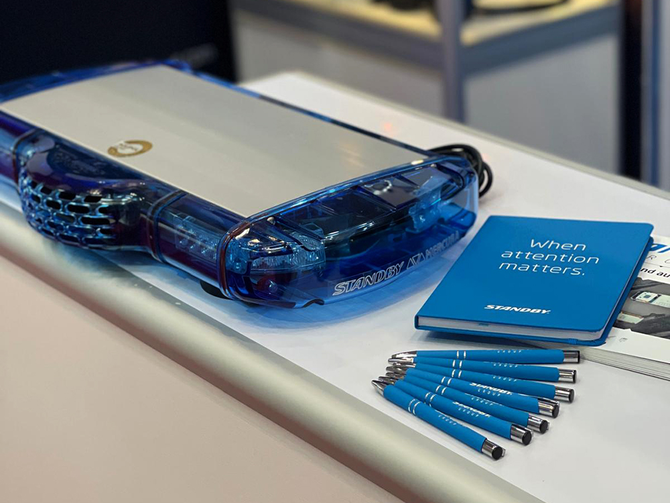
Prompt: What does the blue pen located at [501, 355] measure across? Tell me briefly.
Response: Around 0.9 centimeters across.

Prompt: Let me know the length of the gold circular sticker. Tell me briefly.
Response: Best guess, 4.1 centimeters.

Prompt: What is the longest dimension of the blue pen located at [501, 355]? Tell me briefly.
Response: That's around 13.9 centimeters.

